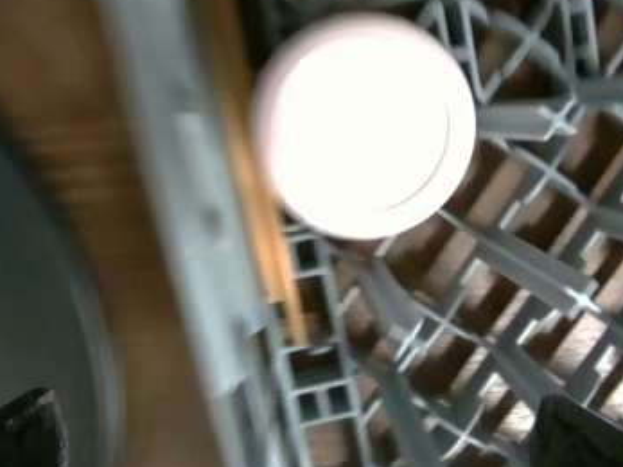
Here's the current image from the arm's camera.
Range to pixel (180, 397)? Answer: 27.5 cm
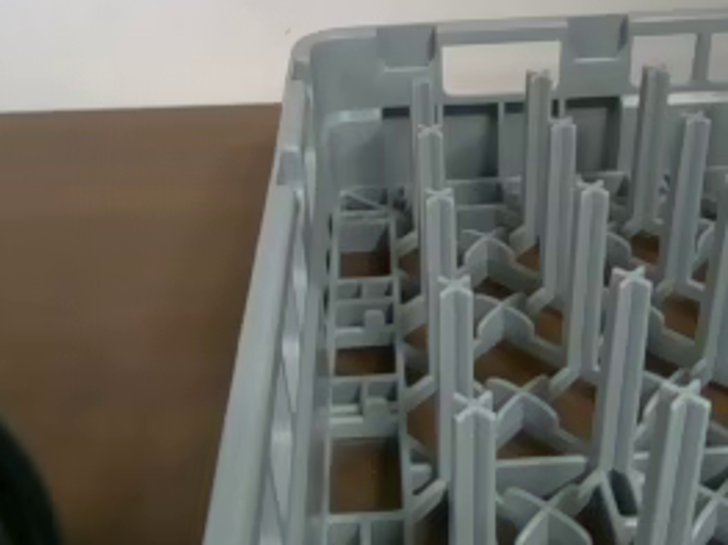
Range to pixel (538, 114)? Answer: 42.1 cm
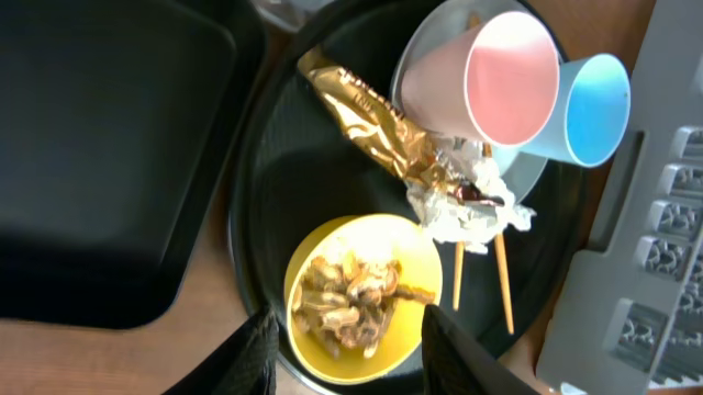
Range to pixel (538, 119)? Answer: 22.6 cm
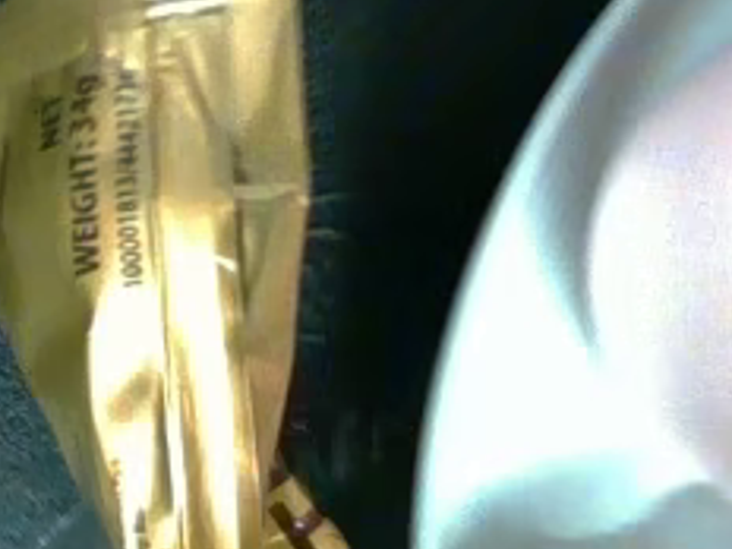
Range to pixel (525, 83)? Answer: 13.6 cm
